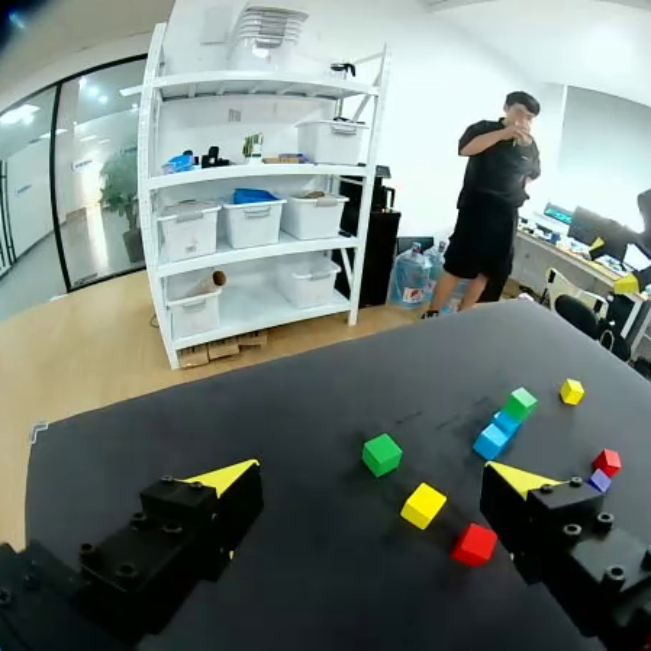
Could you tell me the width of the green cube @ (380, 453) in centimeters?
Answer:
3.9 cm
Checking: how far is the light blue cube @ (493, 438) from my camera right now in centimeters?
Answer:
33.4 cm
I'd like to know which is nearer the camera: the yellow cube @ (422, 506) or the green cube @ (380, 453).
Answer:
The yellow cube
